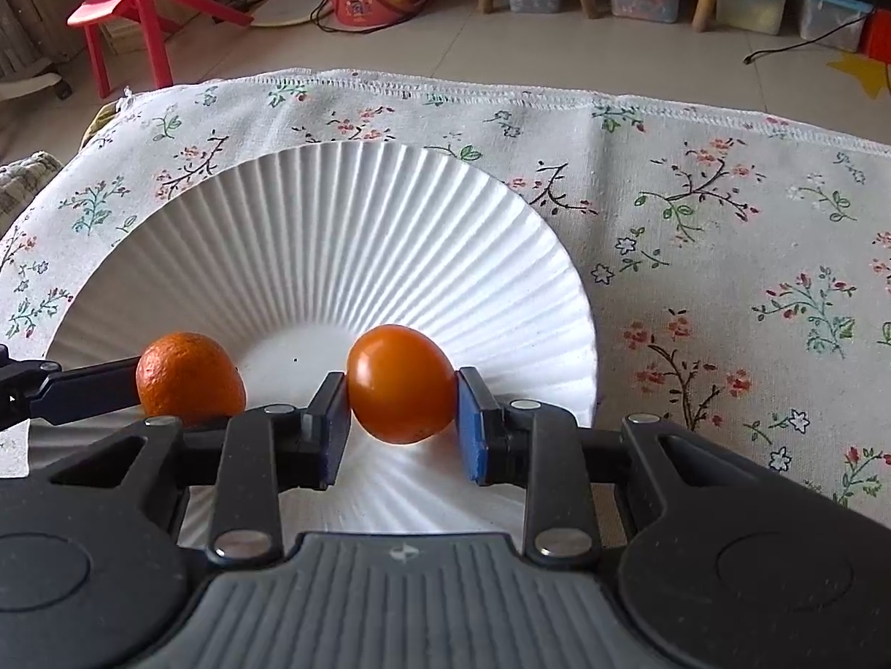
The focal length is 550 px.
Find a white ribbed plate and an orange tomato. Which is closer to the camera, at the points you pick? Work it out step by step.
White ribbed plate: pixel (298, 251), depth ≈ 22.5 cm
Orange tomato: pixel (400, 380), depth ≈ 13.6 cm
Comparison: 13.6 < 22.5
Closer: orange tomato
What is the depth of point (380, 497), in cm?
15.7
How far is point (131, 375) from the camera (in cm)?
17.5
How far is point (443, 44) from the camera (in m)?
1.00
